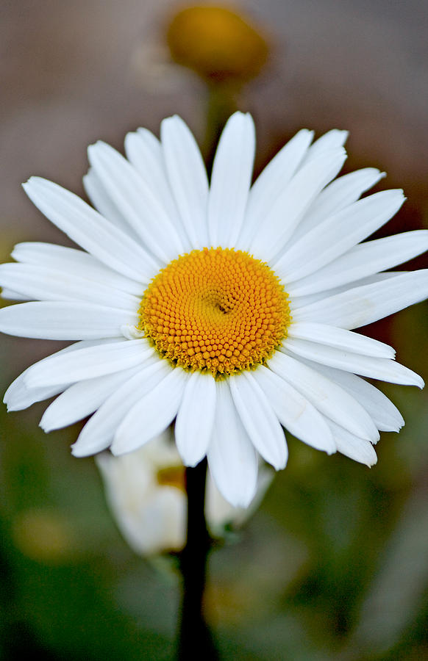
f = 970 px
how far away is the long white petal at column 354, row 363 from the camera in this shot
In cm, please.
Answer:
12.1
how far away is the yellow floret disc at column 215, row 311 from the camera in this shot
In cm, please.
Answer:
13.2
how far away is the yellow flower bud from the camera in this shot
In cm, please.
Answer:
18.1
how far away is point column 144, row 352 from the camera in this shot
In cm, please.
Answer:
12.8
how far away is point column 218, row 359 from the camera in this shot
In cm, please.
Answer:
12.6
